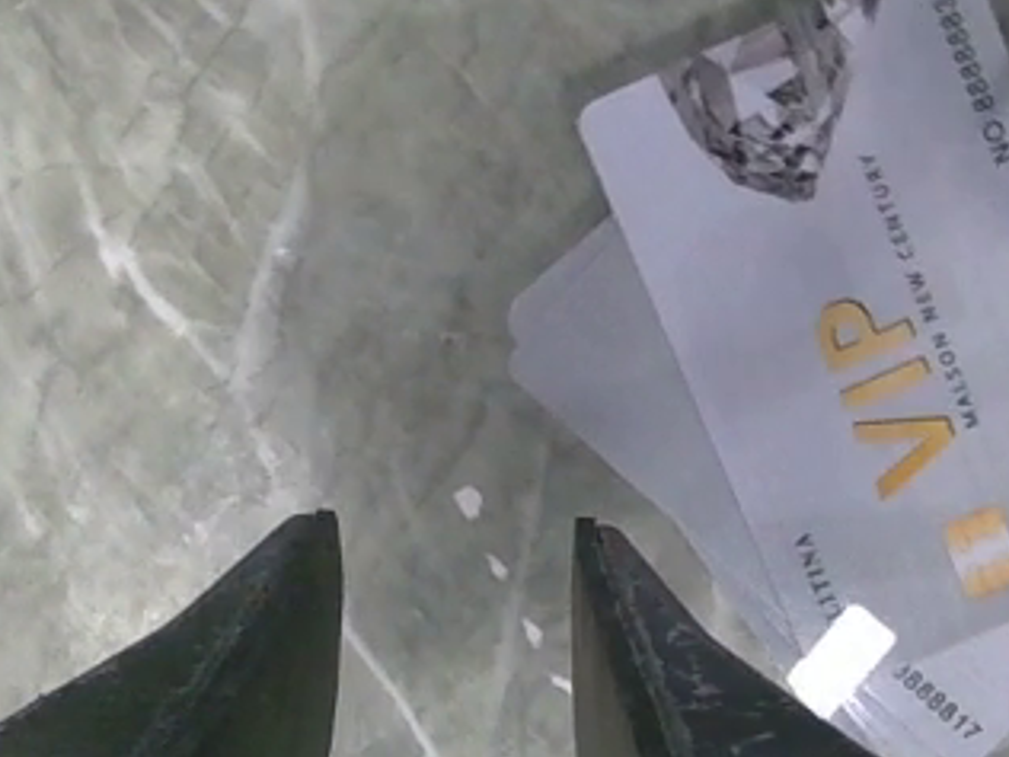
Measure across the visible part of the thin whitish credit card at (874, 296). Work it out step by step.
Real size ≈ 8.5 cm
Opposite edges: (769, 25), (1002, 623)
Size in the image = √((1002 − 769)² + (623 − 25)²) = 642 px
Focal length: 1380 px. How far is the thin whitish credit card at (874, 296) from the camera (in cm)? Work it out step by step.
Distance from the camera = focal length × real size / size in the image = 1380 × 8.5 / 642 = 18.3 cm
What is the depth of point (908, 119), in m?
0.18
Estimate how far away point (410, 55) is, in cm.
18.3
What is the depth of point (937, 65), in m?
0.17
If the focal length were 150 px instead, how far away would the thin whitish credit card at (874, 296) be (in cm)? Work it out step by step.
Distance from the camera = focal length × real size / size in the image = 150 × 8.5 / 642 = 2.0 cm
